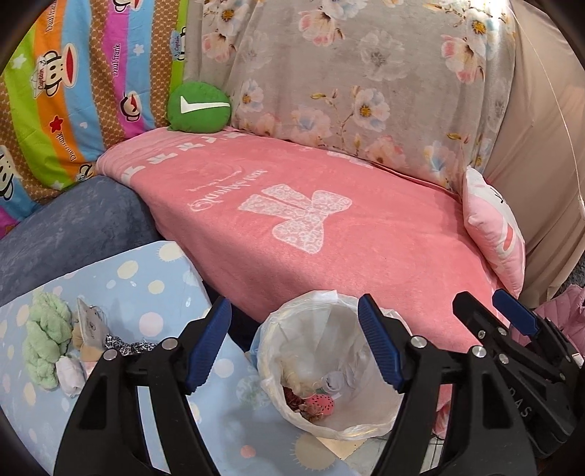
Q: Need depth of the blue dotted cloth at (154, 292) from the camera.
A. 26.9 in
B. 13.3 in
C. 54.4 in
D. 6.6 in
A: B.
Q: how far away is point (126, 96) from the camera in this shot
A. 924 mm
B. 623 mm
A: B.
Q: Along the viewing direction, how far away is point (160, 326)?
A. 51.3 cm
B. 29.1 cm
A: B.
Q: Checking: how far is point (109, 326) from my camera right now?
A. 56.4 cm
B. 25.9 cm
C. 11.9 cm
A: B.
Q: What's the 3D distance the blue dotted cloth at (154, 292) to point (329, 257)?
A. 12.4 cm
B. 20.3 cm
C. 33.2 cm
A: C.
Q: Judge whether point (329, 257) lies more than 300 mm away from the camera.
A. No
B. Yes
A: B.
